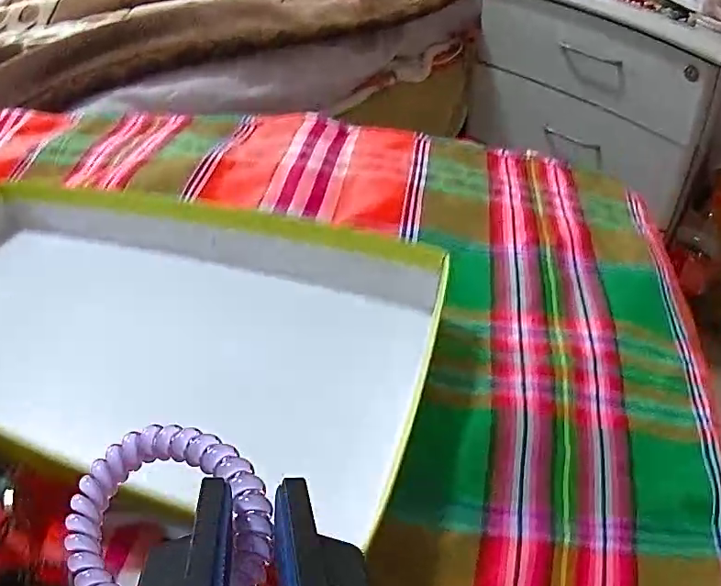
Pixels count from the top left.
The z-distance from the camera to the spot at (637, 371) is 25.3 centimetres.
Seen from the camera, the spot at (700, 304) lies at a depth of 99.5 centimetres.
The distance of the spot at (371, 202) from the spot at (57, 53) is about 47.0 centimetres.
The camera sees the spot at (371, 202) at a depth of 34.1 centimetres.
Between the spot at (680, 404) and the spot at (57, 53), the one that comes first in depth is the spot at (680, 404).
